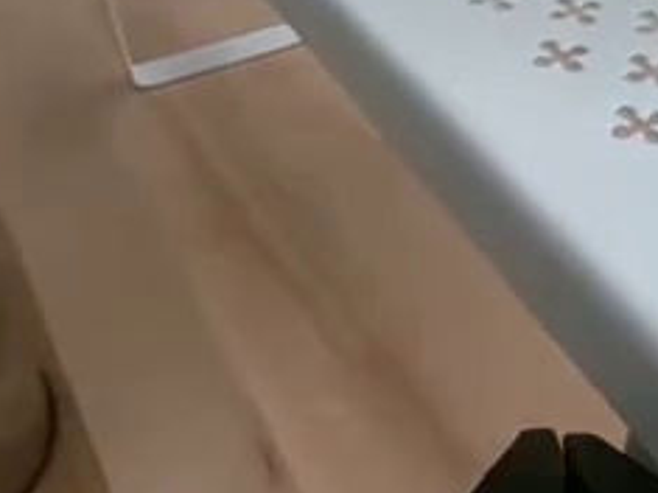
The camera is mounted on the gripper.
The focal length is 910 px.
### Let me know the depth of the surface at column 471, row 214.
Approximately 10.3 centimeters.

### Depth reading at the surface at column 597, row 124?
Depth: 10.0 centimeters.

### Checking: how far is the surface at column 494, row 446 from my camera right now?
25.0 centimeters from the camera.

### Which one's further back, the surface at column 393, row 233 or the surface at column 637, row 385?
My answer is the surface at column 393, row 233.

